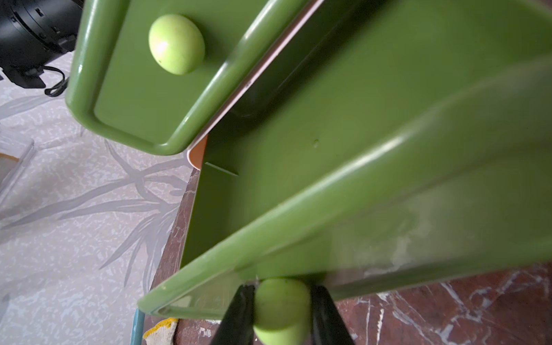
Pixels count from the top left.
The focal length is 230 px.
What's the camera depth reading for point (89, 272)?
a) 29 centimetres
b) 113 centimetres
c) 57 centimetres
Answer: c
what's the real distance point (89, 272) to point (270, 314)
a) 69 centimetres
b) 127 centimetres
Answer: a
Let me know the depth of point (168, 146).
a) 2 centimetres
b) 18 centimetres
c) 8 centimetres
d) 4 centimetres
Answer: b
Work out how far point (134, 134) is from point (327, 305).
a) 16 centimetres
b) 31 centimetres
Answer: a
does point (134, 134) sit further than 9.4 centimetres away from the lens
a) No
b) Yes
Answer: b
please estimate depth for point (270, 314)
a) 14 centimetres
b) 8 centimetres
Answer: b
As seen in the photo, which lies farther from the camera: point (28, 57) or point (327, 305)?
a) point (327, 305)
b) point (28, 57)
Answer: b
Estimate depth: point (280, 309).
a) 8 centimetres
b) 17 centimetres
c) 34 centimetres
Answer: a
